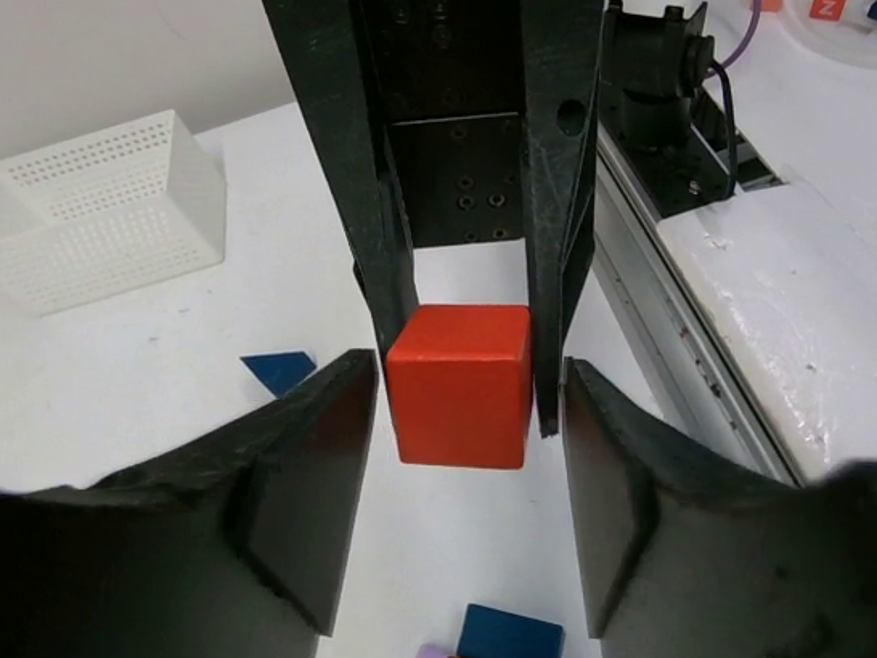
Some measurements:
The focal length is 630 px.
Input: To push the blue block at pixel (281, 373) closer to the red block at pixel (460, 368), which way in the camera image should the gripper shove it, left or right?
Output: right
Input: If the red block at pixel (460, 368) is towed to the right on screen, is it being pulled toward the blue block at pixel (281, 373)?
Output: no
